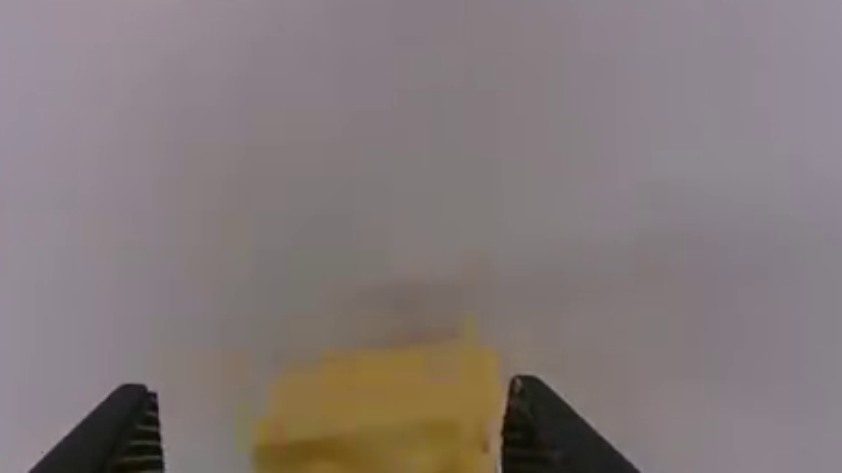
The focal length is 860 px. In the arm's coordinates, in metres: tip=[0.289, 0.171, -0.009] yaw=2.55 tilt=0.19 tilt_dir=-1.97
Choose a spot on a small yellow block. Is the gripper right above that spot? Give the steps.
Small yellow block: at (376, 463)
Spot straight below the gripper: (337, 308)
Offset right in the image ≈ 0.006 m
Offset up in the image ≈ -0.011 m
Image right, in the arm's axes = (cos(yaw), sin(yaw)) = (cos(2.55), sin(2.55)) = (-0.830, 0.558)
Image up, in the arm's axes = (-sin(yaw), cos(yaw)) = (-0.558, -0.830)
Move = offset right × image right + offset up × image up = 0.006 × (-0.830, 0.558) + (-0.011) × (-0.558, -0.830) = (0.001, 0.012) m
Target = tip + move = (0.289, 0.171) + (0.001, 0.012) = (0.290, 0.183) m
Distance to move = √(0.001² + 0.012²) = 0.012 m
Lined up (within 0.02 m)? 0.012 < 0.02, so yes
